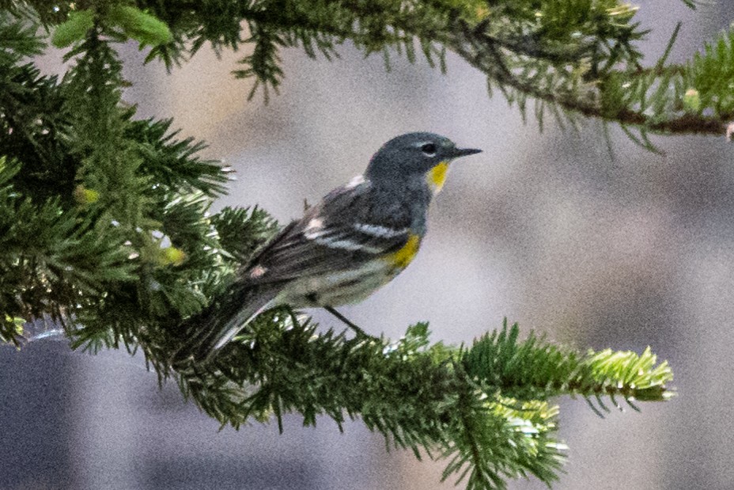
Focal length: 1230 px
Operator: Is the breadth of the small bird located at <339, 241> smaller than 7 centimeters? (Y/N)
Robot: Y
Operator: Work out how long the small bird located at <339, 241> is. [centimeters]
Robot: 13.0 centimeters
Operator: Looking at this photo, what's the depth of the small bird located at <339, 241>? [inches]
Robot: 17.3 inches
